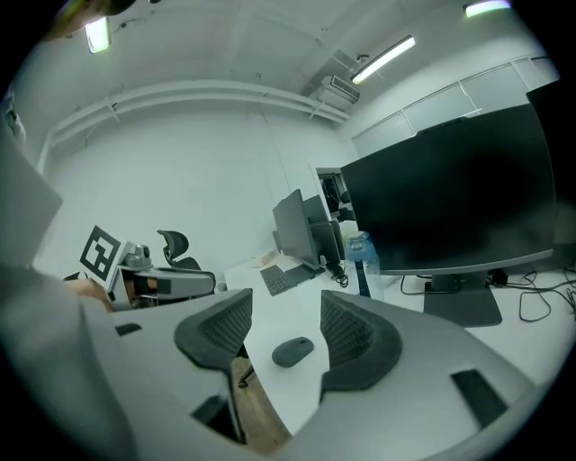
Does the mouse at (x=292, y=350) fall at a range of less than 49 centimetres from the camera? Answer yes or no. Yes
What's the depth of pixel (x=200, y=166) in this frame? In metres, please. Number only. 1.308
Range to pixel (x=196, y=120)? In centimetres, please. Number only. 131.3
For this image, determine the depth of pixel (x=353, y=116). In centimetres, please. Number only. 222.0
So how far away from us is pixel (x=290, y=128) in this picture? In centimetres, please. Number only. 203.3
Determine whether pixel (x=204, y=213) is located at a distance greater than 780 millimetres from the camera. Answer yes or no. Yes
